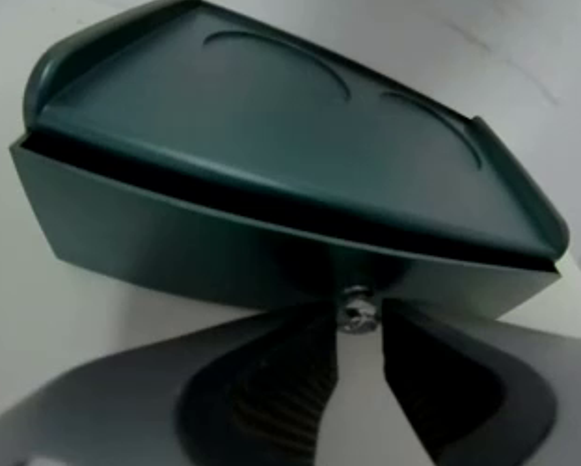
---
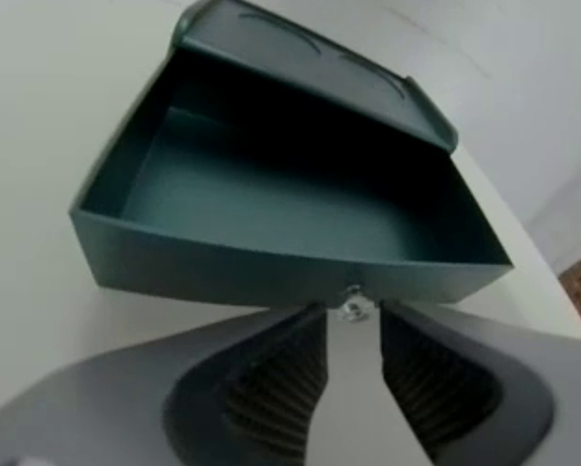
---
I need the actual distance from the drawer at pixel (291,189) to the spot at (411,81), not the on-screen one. 8.0 in
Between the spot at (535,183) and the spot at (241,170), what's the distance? 39.6 in
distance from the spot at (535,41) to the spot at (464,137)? 10.5 in
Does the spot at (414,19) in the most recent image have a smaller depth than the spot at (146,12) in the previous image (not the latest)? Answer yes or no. No
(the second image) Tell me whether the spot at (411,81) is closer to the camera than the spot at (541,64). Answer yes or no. Yes
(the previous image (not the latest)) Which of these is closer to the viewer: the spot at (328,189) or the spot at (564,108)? The spot at (328,189)
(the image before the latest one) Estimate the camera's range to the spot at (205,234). 3.7 in
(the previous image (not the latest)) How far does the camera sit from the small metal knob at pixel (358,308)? 4.2 in
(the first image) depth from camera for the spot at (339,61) 5.9 in
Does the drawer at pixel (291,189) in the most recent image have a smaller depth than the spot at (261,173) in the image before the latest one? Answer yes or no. No
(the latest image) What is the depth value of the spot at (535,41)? 13.5 in
